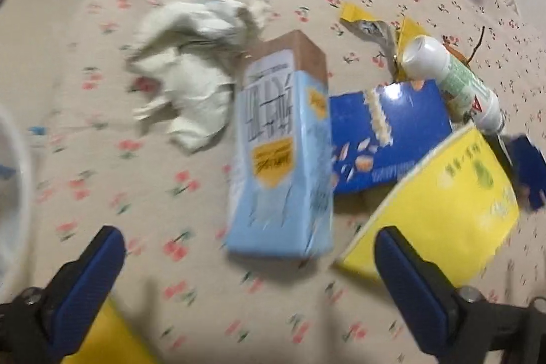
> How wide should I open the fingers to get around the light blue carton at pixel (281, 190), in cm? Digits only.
4.9
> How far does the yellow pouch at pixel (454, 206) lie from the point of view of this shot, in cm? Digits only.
13.8
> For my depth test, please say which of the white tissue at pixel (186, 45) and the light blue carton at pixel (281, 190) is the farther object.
white tissue
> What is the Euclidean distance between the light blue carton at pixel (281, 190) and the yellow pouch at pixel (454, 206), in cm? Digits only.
9.7
